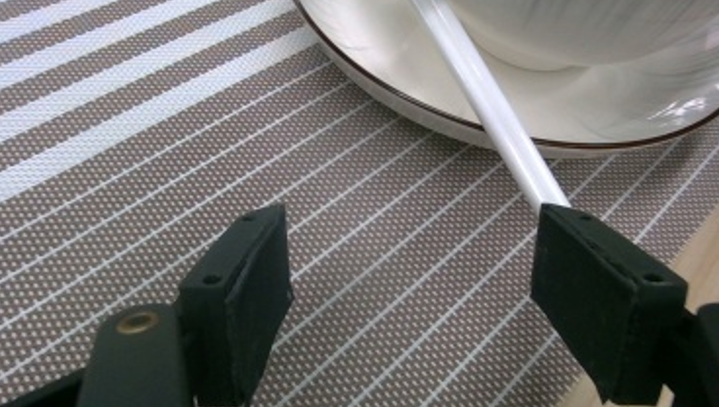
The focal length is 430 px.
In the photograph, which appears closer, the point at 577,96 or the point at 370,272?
the point at 370,272

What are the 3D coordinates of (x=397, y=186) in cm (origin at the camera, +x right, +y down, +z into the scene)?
(1.3, -0.6, 14.7)

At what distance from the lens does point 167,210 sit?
0.14m

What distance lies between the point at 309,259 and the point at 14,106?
119 mm

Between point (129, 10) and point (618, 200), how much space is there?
20.8cm

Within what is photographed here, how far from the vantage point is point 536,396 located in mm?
117

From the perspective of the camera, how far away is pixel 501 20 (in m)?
0.13

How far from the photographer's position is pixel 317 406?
11.3 centimetres

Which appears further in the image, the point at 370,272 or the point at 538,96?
the point at 538,96

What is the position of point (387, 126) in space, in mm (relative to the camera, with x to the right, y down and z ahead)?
(11, -29, 159)

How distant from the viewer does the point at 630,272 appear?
0.07 meters

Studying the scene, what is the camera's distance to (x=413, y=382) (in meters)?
0.12

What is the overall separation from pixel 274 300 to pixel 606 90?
0.15 metres

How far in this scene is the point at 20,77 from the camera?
15.8 centimetres

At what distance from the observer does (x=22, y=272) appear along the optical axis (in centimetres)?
12.4

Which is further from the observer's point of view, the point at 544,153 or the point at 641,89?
the point at 641,89
